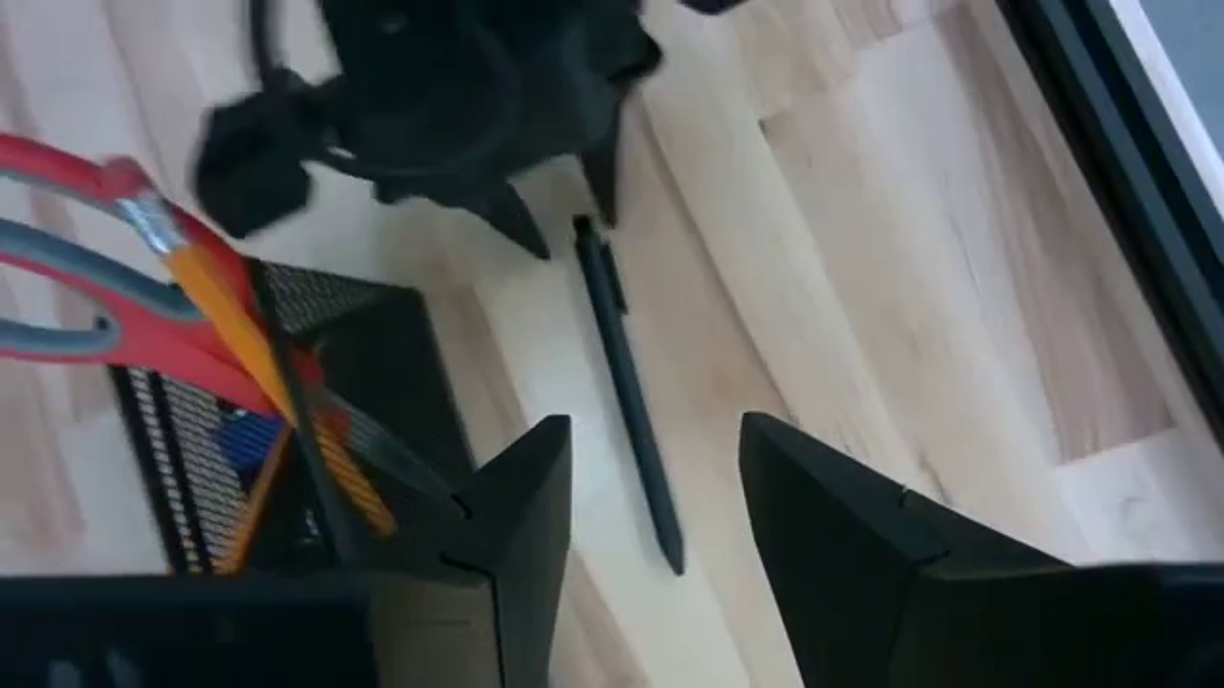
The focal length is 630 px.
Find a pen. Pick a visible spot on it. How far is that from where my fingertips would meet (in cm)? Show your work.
Where the fingertips would meet: at (669, 448), depth ~ 10.9 cm
Pen: at (626, 392), depth ~ 24.9 cm
Ahead = object depth - fingertip depth = 24.9 - 10.9 = 14.0 cm
Right of the fingertips ~ -0.3 cm
Down from the fingertips ~ 0.2 cm
Straight-line distance = sqrt(ahead**2 + right**2 + down**2) = sqrt(14.0**2 + (-0.3)**2 + 0.2**2) = 14.0 cm
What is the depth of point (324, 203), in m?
0.278
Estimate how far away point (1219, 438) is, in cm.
21.4
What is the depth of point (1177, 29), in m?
0.217
